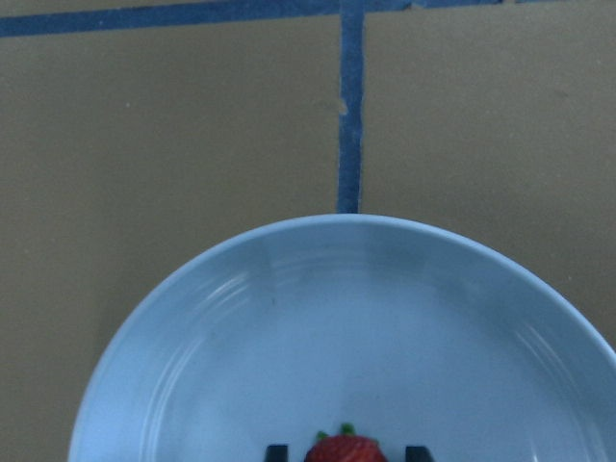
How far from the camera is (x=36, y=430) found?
192 millimetres

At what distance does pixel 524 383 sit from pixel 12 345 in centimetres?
21.1

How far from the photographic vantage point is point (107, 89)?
196 millimetres

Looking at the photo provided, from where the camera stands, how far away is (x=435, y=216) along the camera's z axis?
0.170 metres

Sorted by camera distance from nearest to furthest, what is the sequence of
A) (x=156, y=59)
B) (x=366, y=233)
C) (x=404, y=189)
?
1. (x=366, y=233)
2. (x=404, y=189)
3. (x=156, y=59)

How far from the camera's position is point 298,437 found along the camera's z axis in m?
0.171

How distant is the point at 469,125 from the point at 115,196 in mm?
149

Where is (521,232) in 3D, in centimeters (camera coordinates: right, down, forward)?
(7.8, 0.1, 16.5)

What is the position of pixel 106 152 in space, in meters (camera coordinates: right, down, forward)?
(-0.089, -0.034, 0.195)

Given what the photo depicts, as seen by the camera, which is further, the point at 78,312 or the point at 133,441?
the point at 78,312

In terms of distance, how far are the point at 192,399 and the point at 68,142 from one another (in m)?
0.124

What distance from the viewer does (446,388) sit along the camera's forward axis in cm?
16.3

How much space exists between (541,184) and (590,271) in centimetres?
3.6

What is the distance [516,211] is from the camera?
16.5cm

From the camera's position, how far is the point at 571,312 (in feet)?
0.443

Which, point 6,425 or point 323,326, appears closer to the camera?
point 323,326

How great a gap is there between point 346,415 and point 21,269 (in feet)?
0.506

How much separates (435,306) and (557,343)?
1.57 inches

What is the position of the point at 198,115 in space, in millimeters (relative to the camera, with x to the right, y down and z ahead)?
(-47, -48, 189)

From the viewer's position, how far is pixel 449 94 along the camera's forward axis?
6.79 inches

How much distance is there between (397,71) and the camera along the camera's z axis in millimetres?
176

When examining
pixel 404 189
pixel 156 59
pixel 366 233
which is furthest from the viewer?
pixel 156 59

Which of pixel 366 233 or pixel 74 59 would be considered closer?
pixel 366 233
